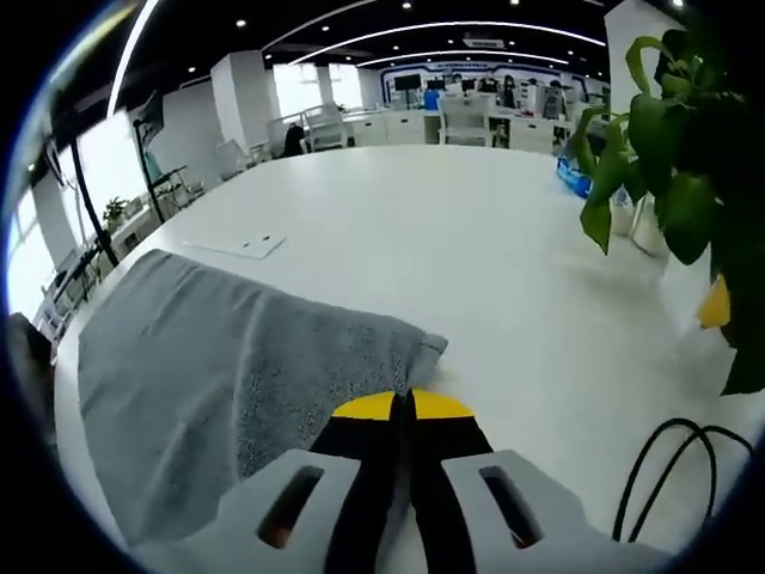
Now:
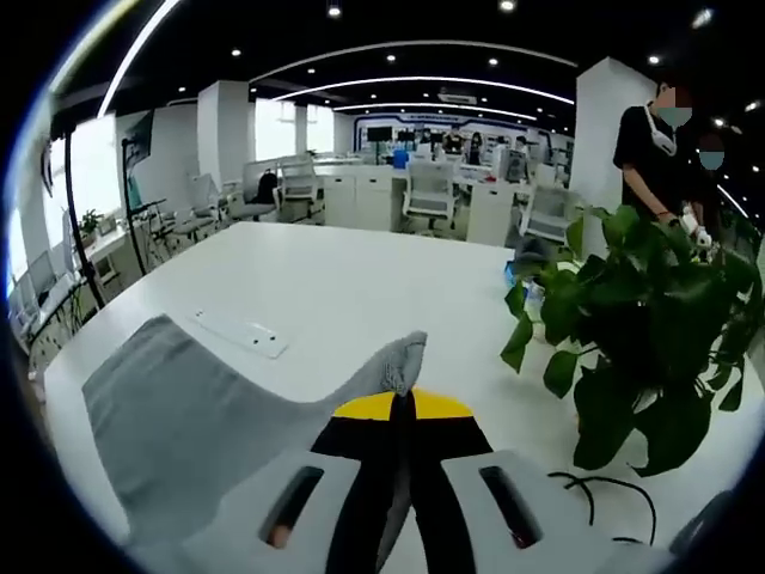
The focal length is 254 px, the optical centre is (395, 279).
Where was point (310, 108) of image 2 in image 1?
[331, 67]
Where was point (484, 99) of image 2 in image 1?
[512, 43]
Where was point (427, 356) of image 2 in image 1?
[471, 240]
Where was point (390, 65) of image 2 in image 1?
[407, 13]
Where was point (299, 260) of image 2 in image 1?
[317, 174]
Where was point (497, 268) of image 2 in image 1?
[549, 168]
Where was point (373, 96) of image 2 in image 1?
[396, 48]
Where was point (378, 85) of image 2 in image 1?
[399, 35]
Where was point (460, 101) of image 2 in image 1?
[487, 45]
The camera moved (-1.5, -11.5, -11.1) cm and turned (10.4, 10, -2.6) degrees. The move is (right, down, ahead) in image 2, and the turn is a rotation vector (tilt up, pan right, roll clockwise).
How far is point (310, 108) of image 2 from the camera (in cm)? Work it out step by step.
Same point in image 1: (331, 67)
Lens distortion: too large to triangulate
Depth by eye ~ 528.6 cm
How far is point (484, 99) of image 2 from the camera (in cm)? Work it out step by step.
Same point in image 1: (512, 43)
Lens distortion: too large to triangulate
Depth by eye ~ 486.2 cm
